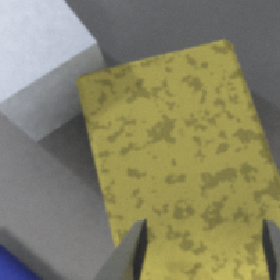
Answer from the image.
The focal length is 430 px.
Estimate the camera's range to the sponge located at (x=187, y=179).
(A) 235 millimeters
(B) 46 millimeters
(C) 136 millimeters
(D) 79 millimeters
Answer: C
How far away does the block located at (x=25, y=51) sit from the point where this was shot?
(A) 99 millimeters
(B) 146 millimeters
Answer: B
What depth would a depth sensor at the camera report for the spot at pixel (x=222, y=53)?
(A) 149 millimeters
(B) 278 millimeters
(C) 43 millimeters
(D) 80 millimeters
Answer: A
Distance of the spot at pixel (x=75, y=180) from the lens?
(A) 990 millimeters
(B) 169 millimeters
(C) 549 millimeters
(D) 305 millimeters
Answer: B
